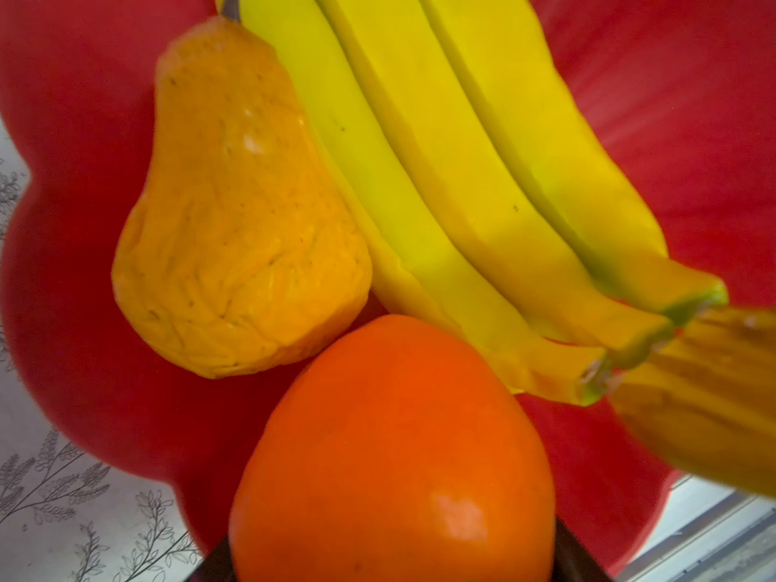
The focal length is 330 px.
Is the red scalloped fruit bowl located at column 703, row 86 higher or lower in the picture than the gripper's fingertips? higher
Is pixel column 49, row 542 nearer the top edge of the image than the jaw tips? no
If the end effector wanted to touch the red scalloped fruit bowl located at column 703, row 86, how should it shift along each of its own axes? right: 9.9 centimetres / up: 9.8 centimetres / forward: 6.4 centimetres
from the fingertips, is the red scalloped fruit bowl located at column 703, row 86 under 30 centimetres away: yes
